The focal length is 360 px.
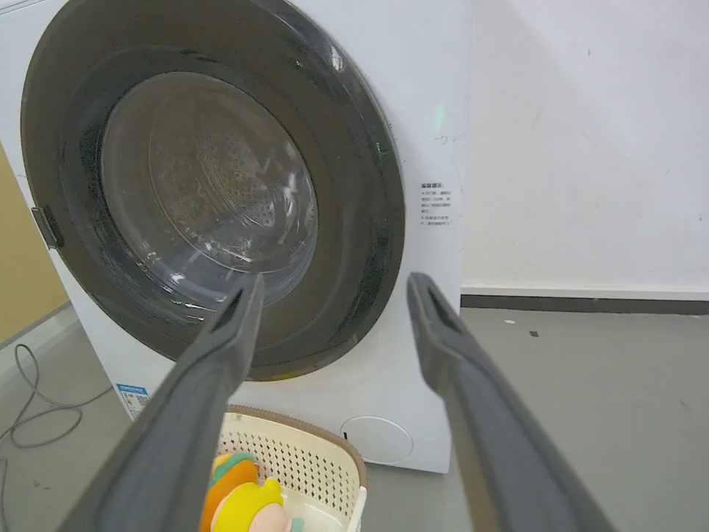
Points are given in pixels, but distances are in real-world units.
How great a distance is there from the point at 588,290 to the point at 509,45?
0.587 metres

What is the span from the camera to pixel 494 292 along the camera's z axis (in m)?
0.947

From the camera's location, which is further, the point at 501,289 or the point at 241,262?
the point at 501,289

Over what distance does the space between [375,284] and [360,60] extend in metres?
0.217

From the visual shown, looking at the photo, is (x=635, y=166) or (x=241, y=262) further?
(x=635, y=166)

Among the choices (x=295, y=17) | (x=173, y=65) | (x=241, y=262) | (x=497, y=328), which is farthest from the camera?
(x=497, y=328)

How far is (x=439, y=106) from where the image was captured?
0.337 metres

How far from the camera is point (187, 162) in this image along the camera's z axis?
0.449m

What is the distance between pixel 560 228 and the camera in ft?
2.787

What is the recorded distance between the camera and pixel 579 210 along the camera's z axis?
82.6cm

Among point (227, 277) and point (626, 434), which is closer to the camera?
point (227, 277)

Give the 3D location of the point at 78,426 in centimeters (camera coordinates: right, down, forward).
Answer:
(-59.9, 35.1, 72.6)

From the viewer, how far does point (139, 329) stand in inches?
19.96

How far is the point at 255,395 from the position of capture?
56.6 cm

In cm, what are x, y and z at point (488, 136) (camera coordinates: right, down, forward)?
(28.3, -27.4, 78.4)

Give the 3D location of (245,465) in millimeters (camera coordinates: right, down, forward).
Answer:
(-171, 314, 552)

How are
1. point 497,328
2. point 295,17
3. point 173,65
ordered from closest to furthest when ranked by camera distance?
1. point 295,17
2. point 173,65
3. point 497,328

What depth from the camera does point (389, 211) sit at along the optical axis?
1.136 feet

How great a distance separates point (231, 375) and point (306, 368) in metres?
0.400

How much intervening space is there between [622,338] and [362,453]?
2.191 feet

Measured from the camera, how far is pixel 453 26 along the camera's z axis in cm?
30.7

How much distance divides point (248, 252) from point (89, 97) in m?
0.257

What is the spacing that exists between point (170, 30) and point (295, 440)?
0.537 meters
